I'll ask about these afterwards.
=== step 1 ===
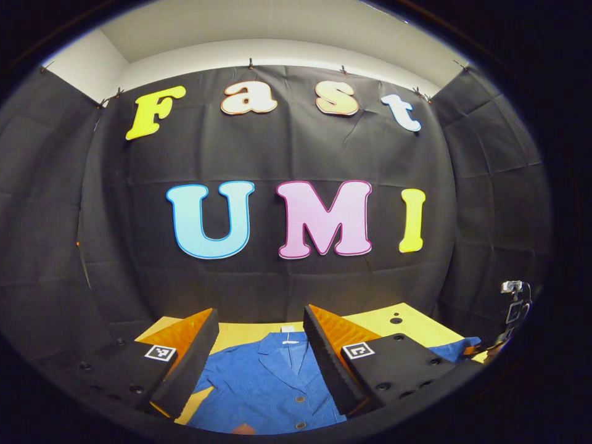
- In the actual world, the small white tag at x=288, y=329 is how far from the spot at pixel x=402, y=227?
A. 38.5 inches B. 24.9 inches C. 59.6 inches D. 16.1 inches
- B.
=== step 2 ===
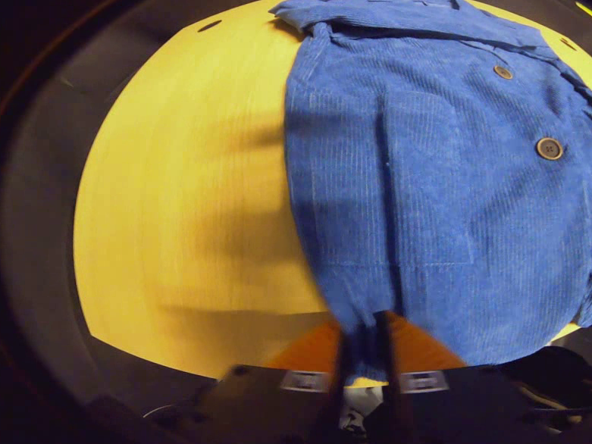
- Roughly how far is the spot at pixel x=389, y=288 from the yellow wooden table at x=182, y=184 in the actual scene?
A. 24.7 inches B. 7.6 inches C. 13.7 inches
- B.
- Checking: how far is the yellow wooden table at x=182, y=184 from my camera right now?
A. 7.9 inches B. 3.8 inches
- A.
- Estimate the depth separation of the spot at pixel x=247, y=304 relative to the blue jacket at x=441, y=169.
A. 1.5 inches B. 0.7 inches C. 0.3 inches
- A.
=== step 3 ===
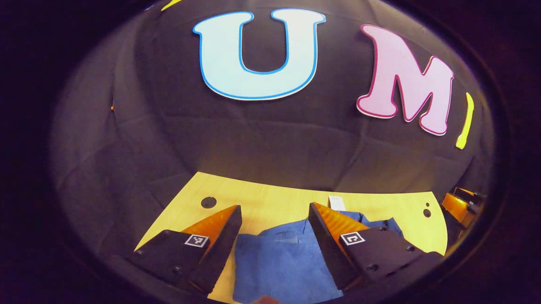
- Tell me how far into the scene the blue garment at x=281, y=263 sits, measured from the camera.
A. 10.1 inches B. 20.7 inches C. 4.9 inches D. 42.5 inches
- A.
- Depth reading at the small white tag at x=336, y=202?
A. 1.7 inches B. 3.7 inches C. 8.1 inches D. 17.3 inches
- D.
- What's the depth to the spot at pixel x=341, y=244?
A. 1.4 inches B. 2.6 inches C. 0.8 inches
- B.
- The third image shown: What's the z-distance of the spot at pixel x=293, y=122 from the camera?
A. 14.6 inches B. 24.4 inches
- A.
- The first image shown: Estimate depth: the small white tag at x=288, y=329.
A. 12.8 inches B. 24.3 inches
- B.
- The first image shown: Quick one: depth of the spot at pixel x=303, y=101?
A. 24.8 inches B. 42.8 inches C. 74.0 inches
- A.
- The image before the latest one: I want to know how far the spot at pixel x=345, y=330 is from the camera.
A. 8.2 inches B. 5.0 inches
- B.
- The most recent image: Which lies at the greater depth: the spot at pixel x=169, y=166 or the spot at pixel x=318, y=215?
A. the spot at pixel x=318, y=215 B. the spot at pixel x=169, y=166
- B.
